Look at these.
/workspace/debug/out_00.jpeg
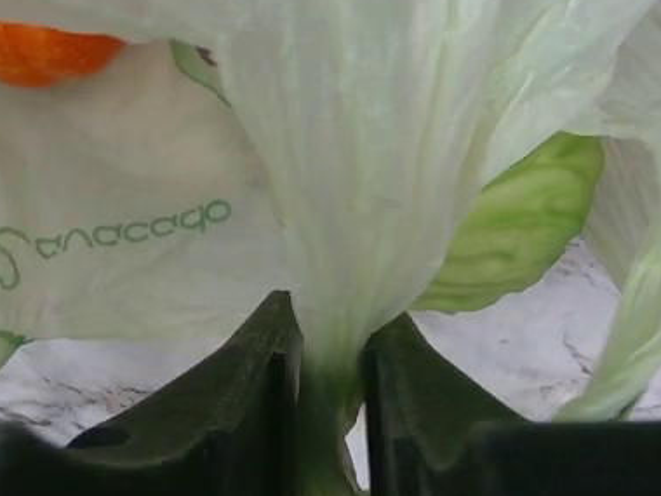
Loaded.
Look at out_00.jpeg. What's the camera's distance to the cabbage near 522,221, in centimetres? around 17.8 cm
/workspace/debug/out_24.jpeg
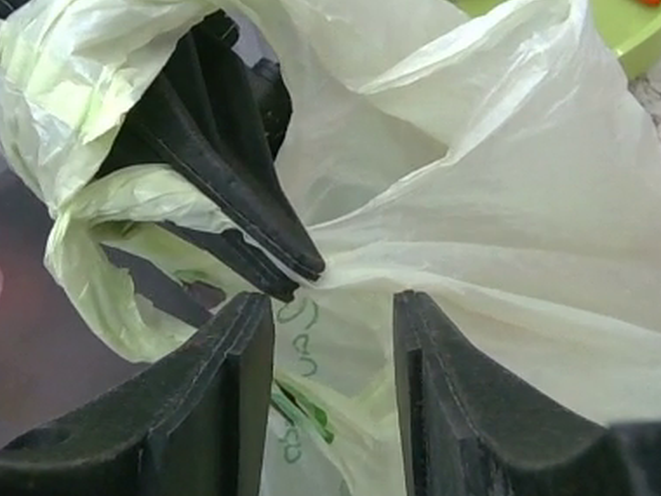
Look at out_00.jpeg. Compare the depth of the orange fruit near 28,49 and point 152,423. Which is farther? the orange fruit near 28,49
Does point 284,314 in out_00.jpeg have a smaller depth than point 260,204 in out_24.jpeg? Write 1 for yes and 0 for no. 1
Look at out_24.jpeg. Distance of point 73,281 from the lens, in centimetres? around 15.2 cm
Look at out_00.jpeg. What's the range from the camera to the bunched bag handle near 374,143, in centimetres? around 12.5 cm
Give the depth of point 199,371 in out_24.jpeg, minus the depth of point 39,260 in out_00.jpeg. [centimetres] -14.3 cm
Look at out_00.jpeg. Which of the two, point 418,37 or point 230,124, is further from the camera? point 230,124
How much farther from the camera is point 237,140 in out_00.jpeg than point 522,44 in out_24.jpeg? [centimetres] 5.4 cm
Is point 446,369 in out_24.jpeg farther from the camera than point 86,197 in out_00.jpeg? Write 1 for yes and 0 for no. 0
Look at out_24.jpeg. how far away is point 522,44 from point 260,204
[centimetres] around 9.8 cm
